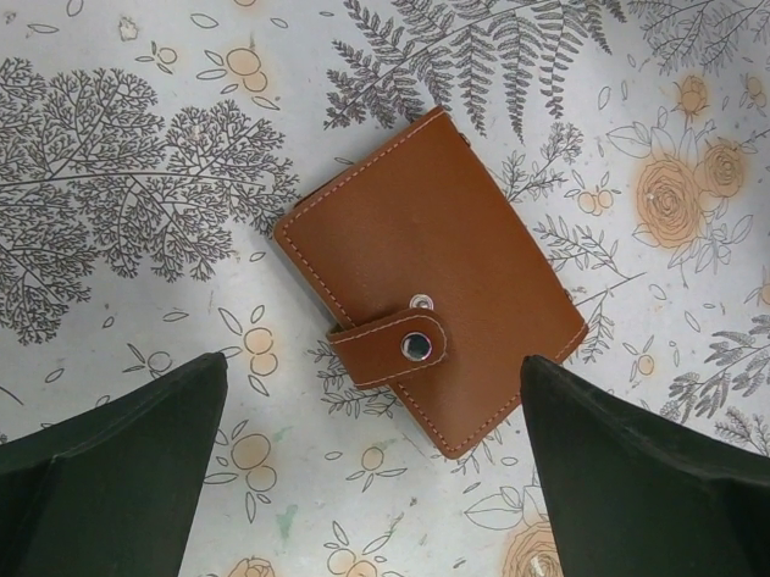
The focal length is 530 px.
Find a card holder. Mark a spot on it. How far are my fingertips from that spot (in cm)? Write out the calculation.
Where the fingertips would meet: pixel (374, 364), depth ≈ 14.9 cm
Card holder: pixel (410, 247), depth ≈ 18.2 cm
Ahead = object depth - fingertip depth = 18.2 - 14.9 = 3.3 cm
Right of the fingertips ≈ 1.2 cm
Down from the fingertips ≈ -3.6 cm
Straight-line distance = √(ahead² + right² + down²) = √(3.3² + 1.2² + (-3.6)²) = 5.0 cm
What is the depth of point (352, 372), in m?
0.176
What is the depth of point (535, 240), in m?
0.201
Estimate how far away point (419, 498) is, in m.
0.193
